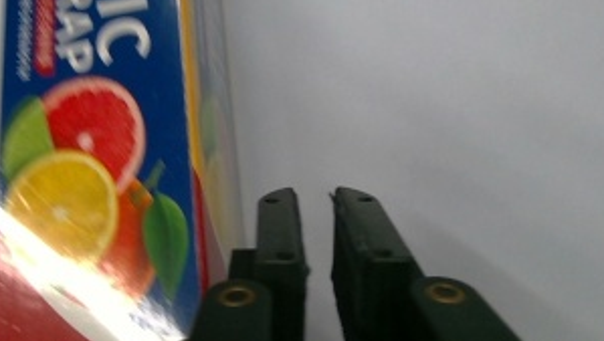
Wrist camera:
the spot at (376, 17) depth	7.4 in
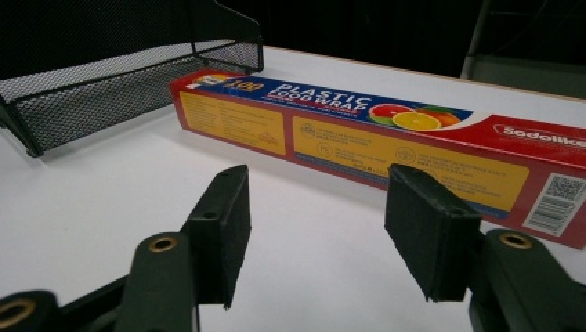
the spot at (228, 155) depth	11.3 in
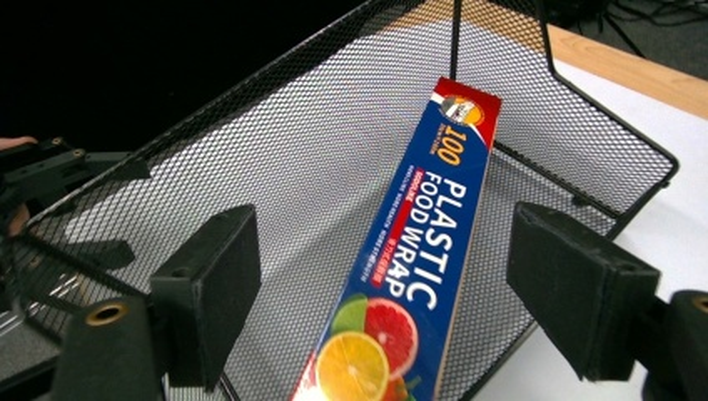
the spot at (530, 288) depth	3.5 in
